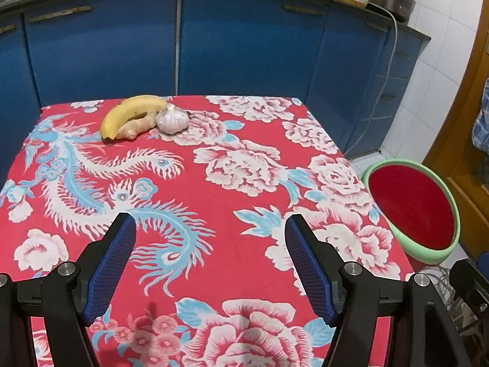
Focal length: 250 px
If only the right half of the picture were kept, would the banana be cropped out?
yes
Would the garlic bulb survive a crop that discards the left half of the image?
no
